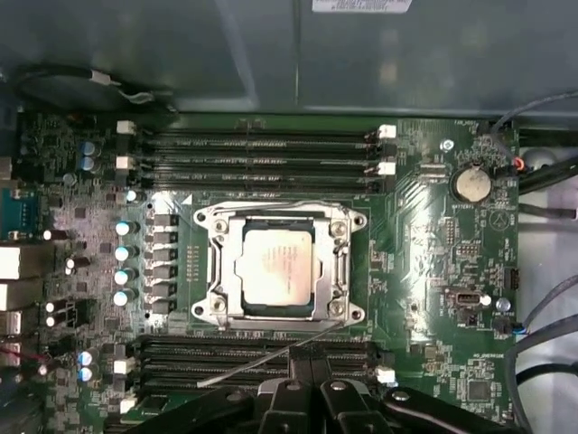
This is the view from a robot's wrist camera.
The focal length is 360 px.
The depth of the green motherboard @ (433, 271) is 21.3 cm.
In camera coordinates, the thin silver cpu cover @ (340, 268) has a depth of 20.8 cm.
The distance between the lens and the spot at (148, 417) is 19.7 cm.
The depth of the pale tan square cpu @ (279, 269) is 20.6 cm.
The camera is separated from the spot at (449, 152) by 21.4 cm.
From where the picture was taken, the spot at (65, 19) is about 12.4 cm away.
